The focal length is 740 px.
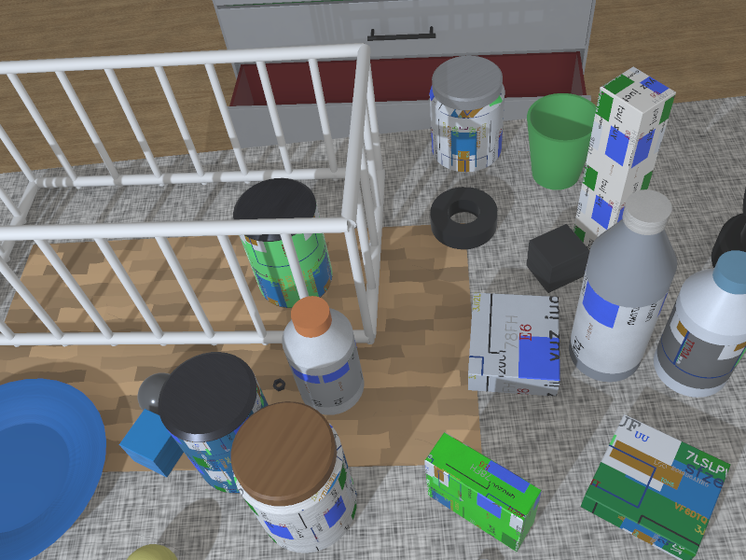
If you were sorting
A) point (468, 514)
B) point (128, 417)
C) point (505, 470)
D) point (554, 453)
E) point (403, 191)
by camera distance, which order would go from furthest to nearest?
1. point (403, 191)
2. point (128, 417)
3. point (554, 453)
4. point (468, 514)
5. point (505, 470)

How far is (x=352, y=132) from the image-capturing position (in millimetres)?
603

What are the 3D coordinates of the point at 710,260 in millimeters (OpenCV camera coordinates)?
(321, -18, 701)

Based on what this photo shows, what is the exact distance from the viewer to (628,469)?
56.4cm

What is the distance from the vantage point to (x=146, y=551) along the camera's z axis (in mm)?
549

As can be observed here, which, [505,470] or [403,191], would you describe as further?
[403,191]

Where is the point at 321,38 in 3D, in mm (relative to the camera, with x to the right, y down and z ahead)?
(-121, -564, 1724)

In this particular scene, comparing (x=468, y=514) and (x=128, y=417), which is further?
(x=128, y=417)

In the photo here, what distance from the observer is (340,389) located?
612 mm

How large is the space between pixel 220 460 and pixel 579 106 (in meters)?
0.487

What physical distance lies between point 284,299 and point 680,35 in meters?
1.935

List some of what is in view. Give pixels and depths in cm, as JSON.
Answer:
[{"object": "block", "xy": [557, 258], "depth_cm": 67.0}]

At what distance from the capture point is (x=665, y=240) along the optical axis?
519 mm

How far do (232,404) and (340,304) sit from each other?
20.2cm

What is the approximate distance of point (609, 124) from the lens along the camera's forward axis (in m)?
0.599

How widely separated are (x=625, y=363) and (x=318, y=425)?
269 mm

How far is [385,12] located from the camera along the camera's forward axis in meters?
1.656

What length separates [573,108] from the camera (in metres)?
0.750
